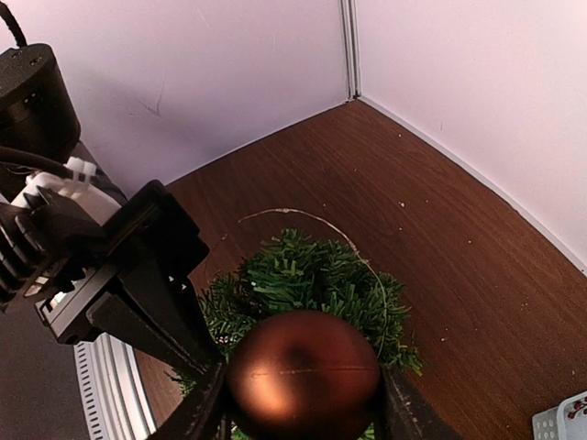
In this image, the depth of point (443, 211) is roughly 516 mm.
Point (157, 338) and point (386, 78) sit about 763 mm from each other.
Measured in 3D, the distance from point (564, 197) to point (481, 106) is 231 mm.
